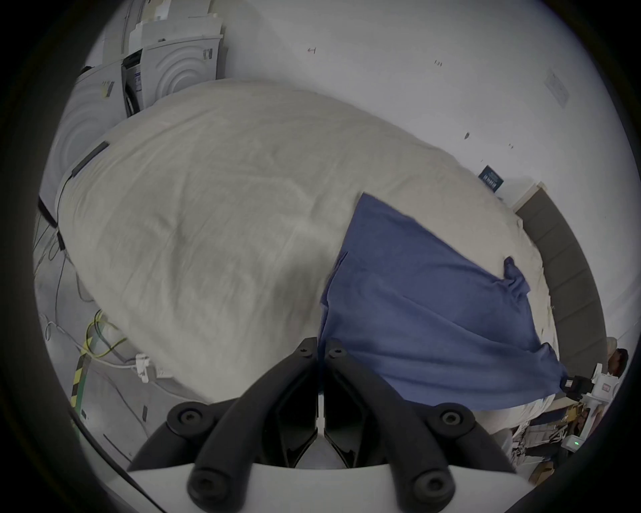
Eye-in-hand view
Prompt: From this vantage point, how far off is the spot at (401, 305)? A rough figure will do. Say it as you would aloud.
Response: two hundred thirty-five millimetres

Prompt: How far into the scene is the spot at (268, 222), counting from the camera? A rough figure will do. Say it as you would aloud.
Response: two hundred forty-seven millimetres

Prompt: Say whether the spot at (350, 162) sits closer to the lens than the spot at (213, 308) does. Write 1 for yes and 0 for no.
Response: 0

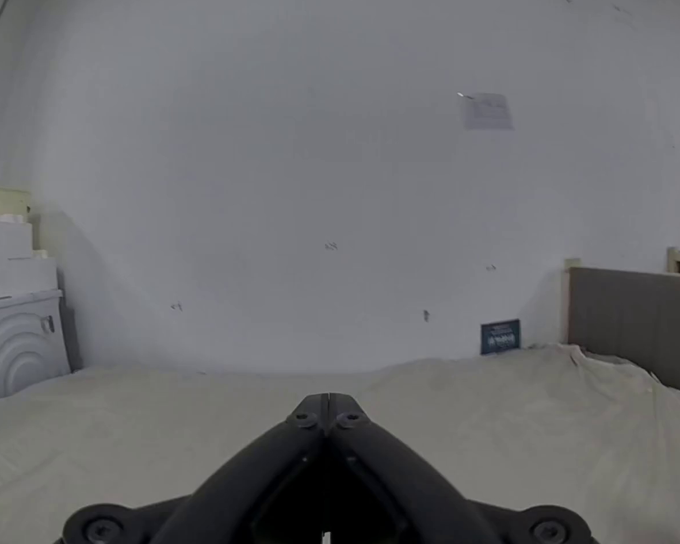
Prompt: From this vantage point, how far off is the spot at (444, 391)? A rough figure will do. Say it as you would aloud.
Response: eight hundred eighty-two millimetres

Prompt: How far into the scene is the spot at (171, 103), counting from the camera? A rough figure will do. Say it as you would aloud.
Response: one thousand one hundred sixty-three millimetres

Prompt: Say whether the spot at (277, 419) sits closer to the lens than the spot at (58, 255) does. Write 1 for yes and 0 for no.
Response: 1

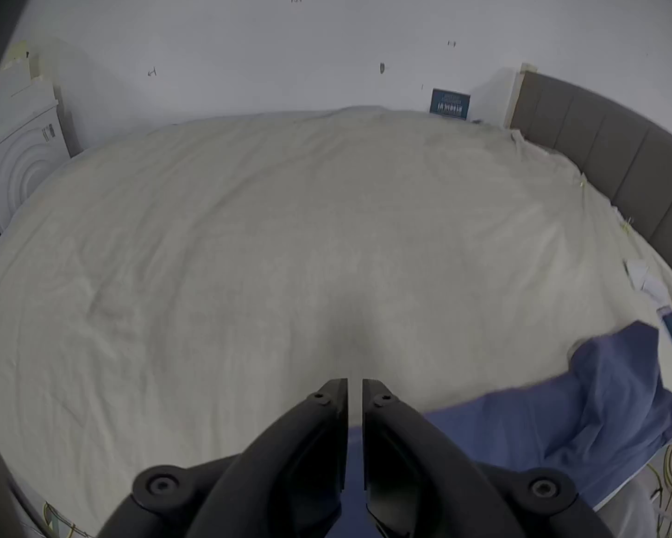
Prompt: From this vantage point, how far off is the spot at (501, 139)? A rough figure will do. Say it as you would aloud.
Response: six hundred eighty-one millimetres

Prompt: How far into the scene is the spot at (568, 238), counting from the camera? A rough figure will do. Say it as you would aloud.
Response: three hundred thirty-three millimetres

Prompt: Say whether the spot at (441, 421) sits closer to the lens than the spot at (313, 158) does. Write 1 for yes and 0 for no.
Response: 1

